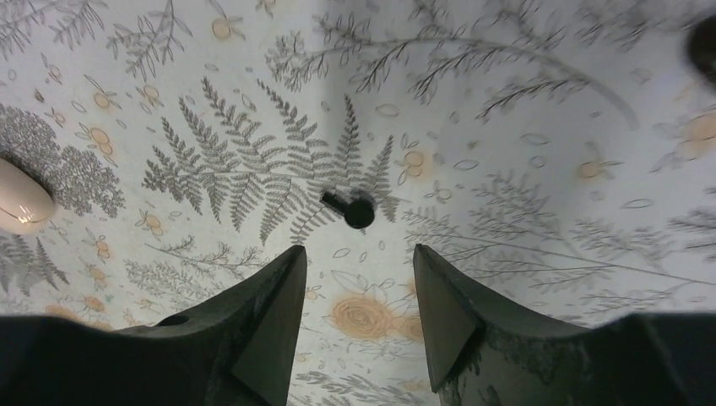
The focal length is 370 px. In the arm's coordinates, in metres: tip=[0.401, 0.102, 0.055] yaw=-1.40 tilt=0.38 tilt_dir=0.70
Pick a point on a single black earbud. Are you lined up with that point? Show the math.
Single black earbud: pixel (353, 211)
Where the gripper would land: (379, 192)
Gap right in the image: about -0.013 m
Gap up in the image: about -0.008 m
Image right, in the arm's axes = (cos(yaw), sin(yaw)) = (cos(-1.40), sin(-1.40)) = (0.170, -0.985)
Image up, in the arm's axes = (-sin(yaw), cos(yaw)) = (0.985, 0.170)
Move = gap right * image right + gap up * image up = -0.013 * (0.170, -0.985) + (-0.008) * (0.985, 0.170) = (-0.010, 0.011) m
Goal = tip + move = (0.401, 0.102) + (-0.010, 0.011) = (0.391, 0.113) m
Distance to move = sqrt((-0.010)^2 + 0.011^2) = 0.015 m
Lined up (within 0.02 m)? 0.015 < 0.02, so yes
